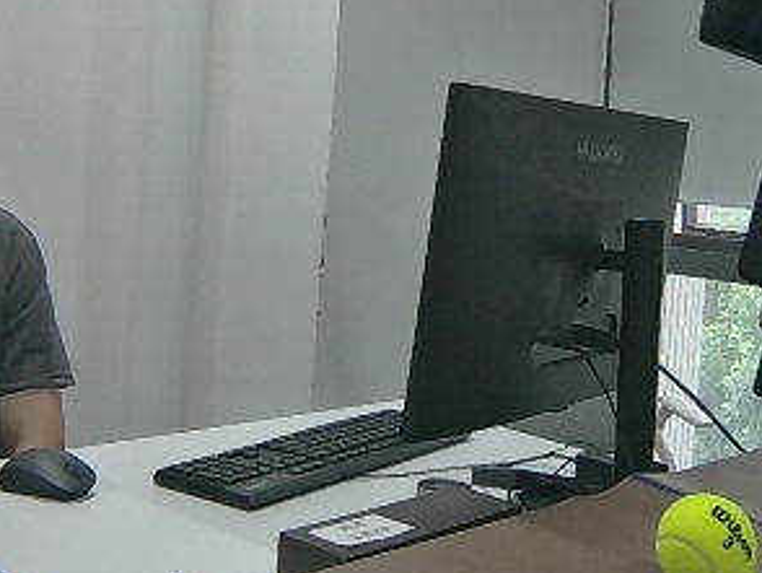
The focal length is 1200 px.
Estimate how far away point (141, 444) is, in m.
1.467
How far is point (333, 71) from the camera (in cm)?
240.6
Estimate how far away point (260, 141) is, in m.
2.511
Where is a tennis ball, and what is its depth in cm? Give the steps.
Location: (708, 545)
Edges: (657, 545), (758, 545)
Apparent size = 758 − 657 = 101 px
True size ≈ 6.8 cm
Depth = focal length × true size / apparent size = 1200 × 6.8 / 101 = 80.8 cm
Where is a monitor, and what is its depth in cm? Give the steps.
Location: (558, 190)
Edges: (531, 415), (573, 104)
Apparent size = √((573 − 531)² + (415 − 104)²) = 314 px
True size ≈ 31.4 cm
Depth = focal length × true size / apparent size = 1200 × 31.4 / 314 = 120.0 cm
